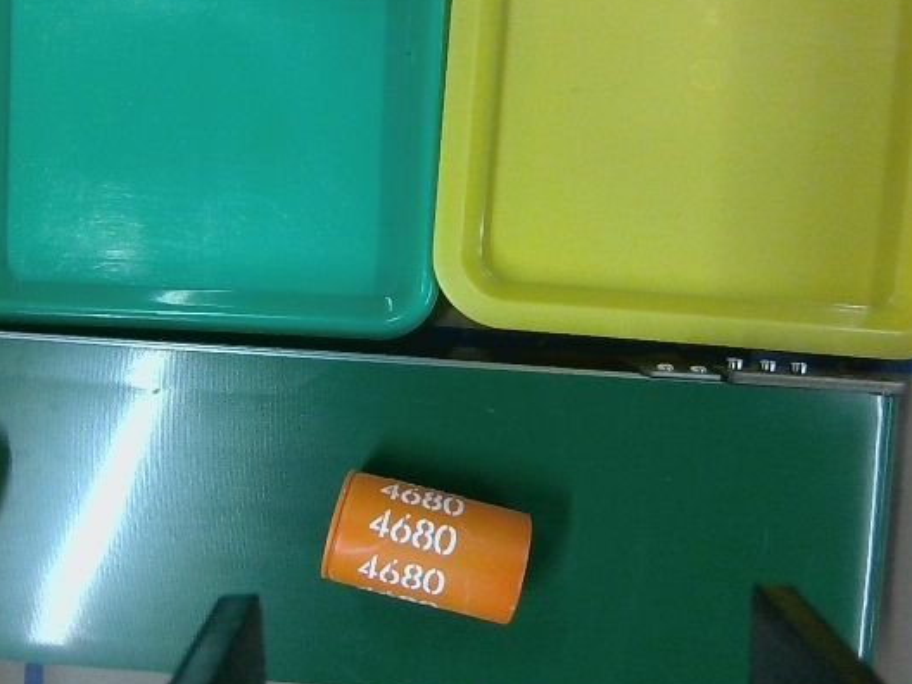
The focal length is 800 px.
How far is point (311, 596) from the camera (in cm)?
36.7
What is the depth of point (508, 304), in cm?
39.4
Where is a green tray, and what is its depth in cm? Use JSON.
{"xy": [194, 94], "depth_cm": 42.0}
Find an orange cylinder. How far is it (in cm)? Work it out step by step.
Location: (410, 543)
Edges: (332, 522), (523, 570)
Span in pixels = √((523 - 332)² + (570 - 522)²) = 197 px
Actual span ≈ 8.2 cm
Distance = focal length · actual span / span in pixels = 800 · 8.2 / 197 = 33.3 cm
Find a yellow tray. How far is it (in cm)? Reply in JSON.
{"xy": [717, 120], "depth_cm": 41.3}
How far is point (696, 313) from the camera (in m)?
0.397
